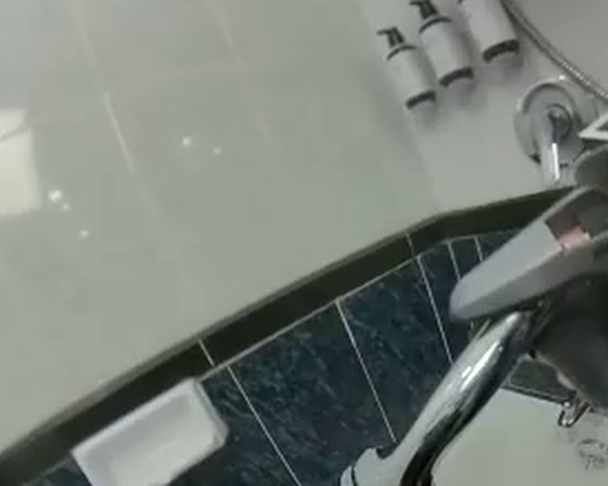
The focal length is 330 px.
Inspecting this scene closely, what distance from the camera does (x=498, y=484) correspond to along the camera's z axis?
0.483 m

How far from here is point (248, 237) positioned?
1.872 ft

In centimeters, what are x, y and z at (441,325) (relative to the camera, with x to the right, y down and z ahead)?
(32.0, 18.3, 72.3)

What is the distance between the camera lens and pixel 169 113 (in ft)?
1.802

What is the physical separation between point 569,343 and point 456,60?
0.548 metres

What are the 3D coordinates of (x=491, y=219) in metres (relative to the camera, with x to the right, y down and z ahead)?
(0.379, -0.064, 0.640)

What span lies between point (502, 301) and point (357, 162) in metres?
0.557

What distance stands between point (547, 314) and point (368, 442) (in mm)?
590

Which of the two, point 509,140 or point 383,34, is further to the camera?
point 383,34

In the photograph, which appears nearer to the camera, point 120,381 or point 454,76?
point 120,381

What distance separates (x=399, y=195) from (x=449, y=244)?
0.590 ft

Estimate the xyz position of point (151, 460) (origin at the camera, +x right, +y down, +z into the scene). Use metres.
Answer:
(-0.246, 0.316, 0.420)

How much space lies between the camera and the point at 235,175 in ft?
1.895

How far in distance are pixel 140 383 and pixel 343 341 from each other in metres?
0.366

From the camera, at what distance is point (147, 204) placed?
0.515 meters

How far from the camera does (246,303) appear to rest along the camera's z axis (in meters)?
0.552

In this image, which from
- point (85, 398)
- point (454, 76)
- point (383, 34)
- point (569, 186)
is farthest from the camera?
point (383, 34)

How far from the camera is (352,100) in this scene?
697 millimetres

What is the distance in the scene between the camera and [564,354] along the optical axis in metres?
0.146

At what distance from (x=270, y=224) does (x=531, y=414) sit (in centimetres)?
73.3

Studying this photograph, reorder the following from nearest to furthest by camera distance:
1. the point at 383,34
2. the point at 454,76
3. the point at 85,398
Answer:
the point at 85,398
the point at 454,76
the point at 383,34

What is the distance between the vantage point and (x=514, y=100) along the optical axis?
0.525 meters

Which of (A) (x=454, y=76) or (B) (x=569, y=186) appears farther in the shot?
(A) (x=454, y=76)
